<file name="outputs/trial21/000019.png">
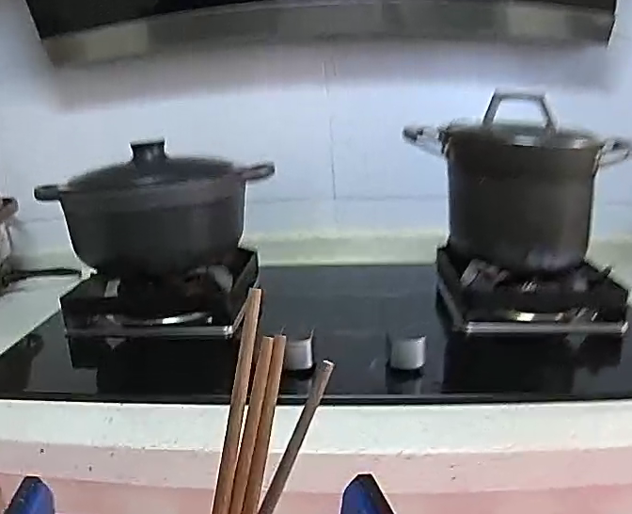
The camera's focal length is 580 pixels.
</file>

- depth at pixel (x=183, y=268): 65.6cm
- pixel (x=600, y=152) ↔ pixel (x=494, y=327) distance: 23.6cm
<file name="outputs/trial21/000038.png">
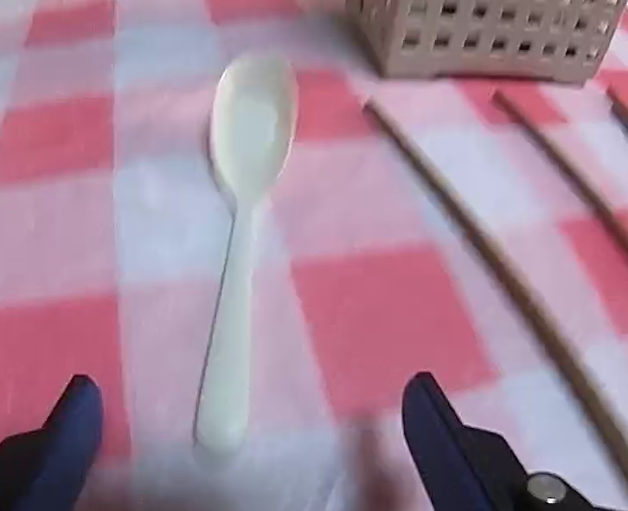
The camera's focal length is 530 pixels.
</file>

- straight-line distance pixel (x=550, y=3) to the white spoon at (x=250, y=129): 16.7cm
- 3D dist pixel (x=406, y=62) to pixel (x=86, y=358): 19.6cm
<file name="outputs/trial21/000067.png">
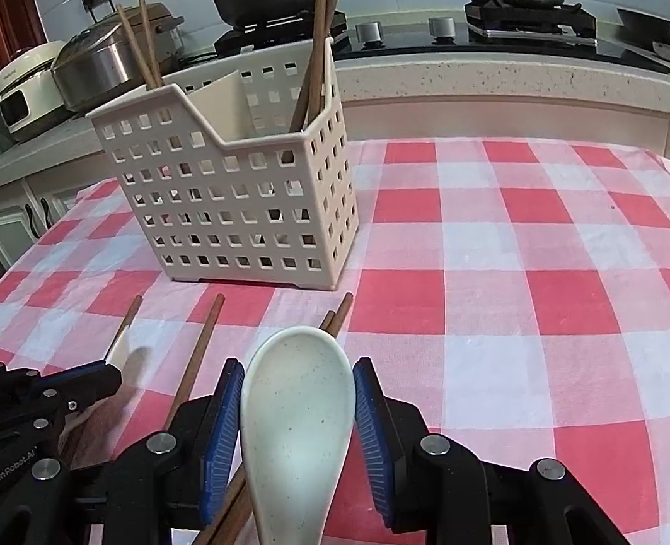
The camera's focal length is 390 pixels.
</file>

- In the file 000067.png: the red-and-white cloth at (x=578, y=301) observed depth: 20.8cm
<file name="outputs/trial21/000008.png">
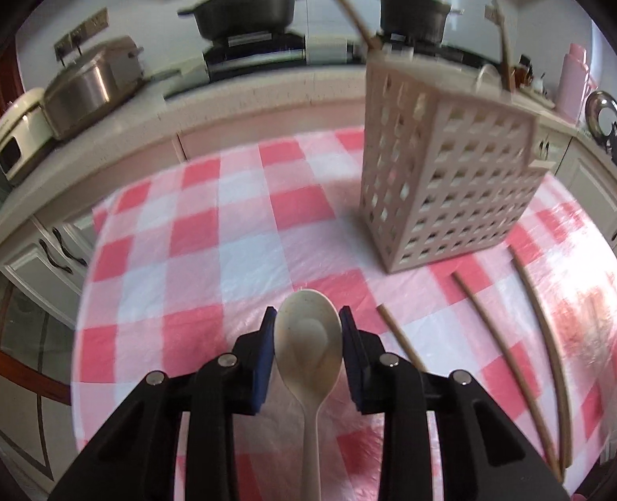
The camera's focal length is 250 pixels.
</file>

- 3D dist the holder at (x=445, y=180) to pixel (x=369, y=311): 10.4cm
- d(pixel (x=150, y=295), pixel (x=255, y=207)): 13.5cm
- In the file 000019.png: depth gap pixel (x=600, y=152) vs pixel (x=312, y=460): 18.5cm
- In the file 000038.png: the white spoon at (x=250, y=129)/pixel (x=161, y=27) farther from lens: pixel (x=161, y=27)
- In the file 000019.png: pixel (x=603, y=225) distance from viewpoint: 96.6cm
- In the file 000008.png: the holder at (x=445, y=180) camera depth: 11.4cm
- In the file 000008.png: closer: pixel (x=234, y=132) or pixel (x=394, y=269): pixel (x=394, y=269)
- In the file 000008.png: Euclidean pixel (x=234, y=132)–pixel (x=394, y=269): 28.2cm
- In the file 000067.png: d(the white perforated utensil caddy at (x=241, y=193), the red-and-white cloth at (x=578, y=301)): 21.7cm
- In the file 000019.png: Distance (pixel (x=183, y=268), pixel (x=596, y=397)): 46.1cm
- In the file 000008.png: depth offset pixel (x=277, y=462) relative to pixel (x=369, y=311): -6.2cm
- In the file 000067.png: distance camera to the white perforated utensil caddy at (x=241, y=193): 22.0cm
